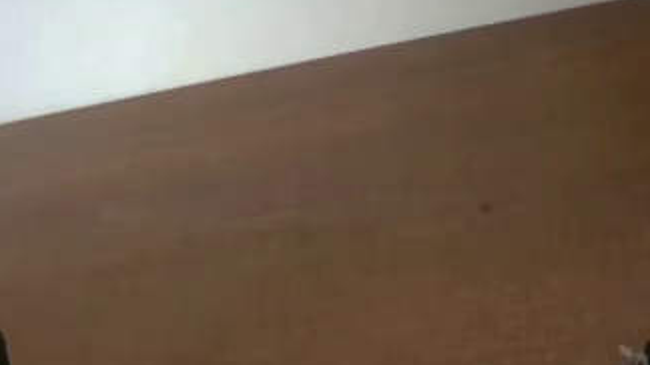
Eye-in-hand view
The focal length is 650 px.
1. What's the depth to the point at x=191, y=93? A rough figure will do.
0.62 m
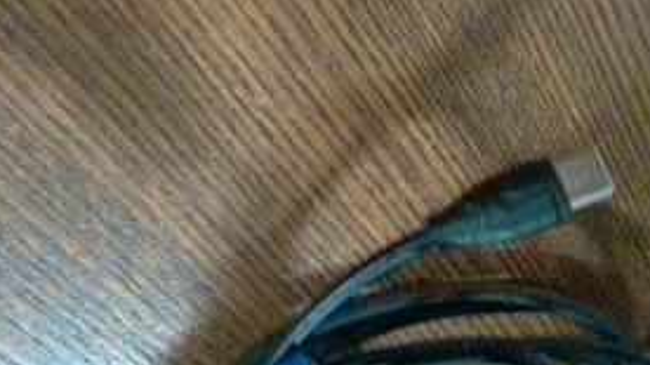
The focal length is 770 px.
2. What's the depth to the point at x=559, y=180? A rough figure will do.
0.15 m
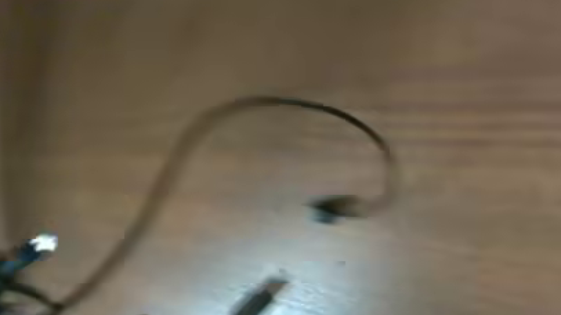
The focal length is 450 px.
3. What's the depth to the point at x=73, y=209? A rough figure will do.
0.66 m
